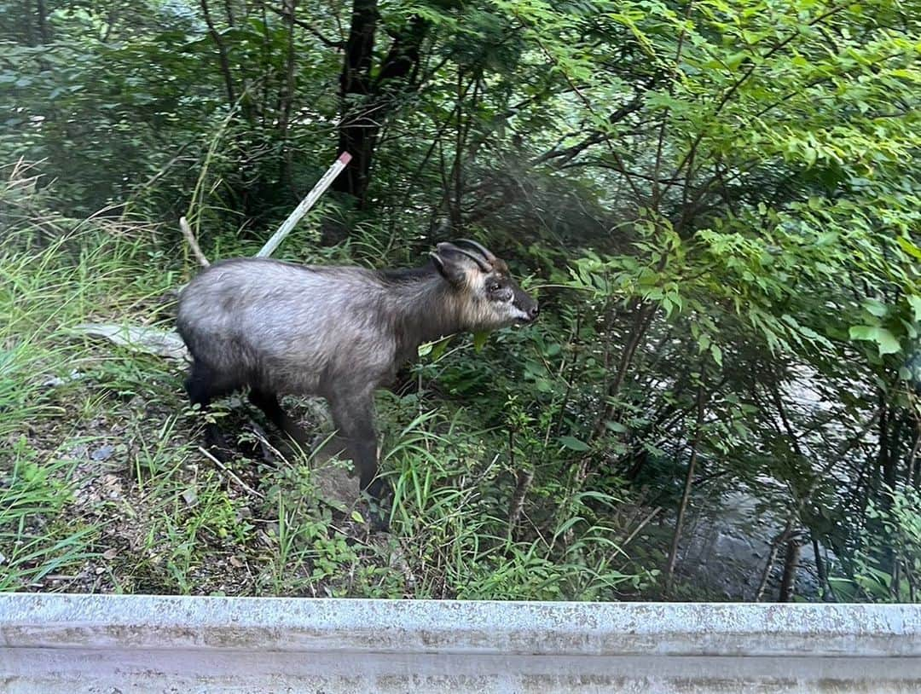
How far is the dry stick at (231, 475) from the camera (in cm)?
414.5
